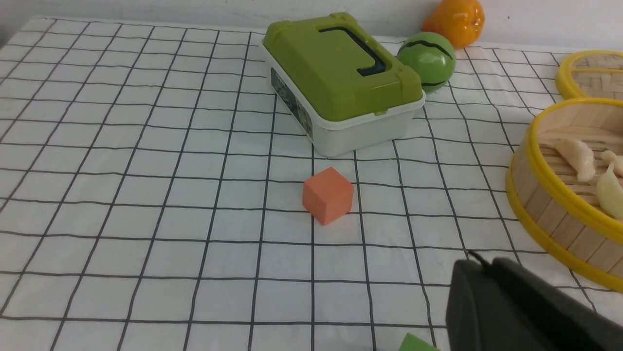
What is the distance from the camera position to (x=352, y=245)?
0.41m

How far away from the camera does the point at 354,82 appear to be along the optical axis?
1.460 ft

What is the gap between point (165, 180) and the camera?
45.6 cm

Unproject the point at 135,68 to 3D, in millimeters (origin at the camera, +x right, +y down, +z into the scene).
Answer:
(-245, -153, 601)

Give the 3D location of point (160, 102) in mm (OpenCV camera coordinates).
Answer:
(-193, -98, 551)

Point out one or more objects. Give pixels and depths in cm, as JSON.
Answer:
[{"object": "green box", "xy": [340, 78], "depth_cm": 44.7}, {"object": "orange cube", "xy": [328, 195], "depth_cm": 41.0}]

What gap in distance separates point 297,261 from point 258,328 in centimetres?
7.0

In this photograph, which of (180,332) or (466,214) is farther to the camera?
(466,214)

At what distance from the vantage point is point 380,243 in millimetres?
420

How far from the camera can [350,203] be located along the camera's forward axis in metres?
0.43

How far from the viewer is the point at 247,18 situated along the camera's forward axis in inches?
28.14

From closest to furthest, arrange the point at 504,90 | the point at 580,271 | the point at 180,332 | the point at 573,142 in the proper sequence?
the point at 180,332 < the point at 580,271 < the point at 573,142 < the point at 504,90

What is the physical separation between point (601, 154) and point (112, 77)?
60.1 cm

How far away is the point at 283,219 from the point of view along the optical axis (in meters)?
0.43

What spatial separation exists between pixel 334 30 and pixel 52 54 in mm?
396

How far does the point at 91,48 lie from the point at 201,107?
8.57 inches

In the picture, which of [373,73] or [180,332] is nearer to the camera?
[180,332]

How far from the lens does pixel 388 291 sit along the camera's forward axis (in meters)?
0.38
